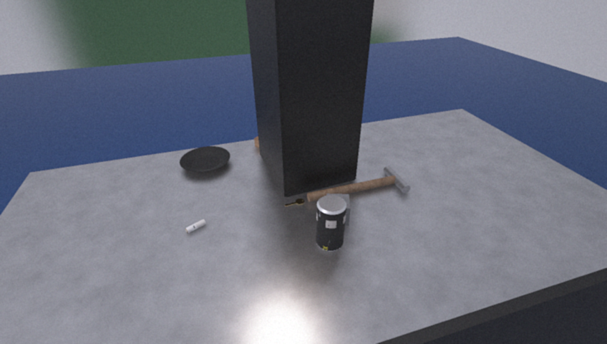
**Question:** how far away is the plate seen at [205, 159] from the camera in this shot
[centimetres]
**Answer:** 110.3 cm.

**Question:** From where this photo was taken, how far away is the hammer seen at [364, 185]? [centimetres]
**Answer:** About 94.6 cm.

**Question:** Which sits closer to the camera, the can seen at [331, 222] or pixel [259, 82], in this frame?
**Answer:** The can seen at [331, 222].

